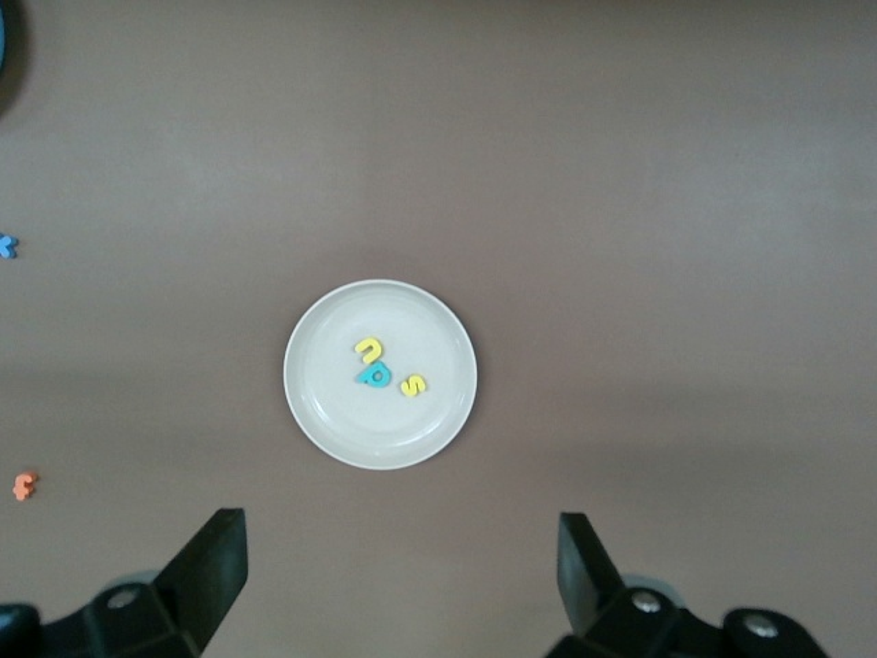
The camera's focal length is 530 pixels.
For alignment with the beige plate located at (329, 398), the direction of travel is left.
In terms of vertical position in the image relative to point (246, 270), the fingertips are further down.
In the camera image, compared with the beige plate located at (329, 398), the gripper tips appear lower.
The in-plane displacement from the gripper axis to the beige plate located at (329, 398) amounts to 10.5 cm to the left and 5.7 cm down.
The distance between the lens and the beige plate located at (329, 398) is 56.3 cm.
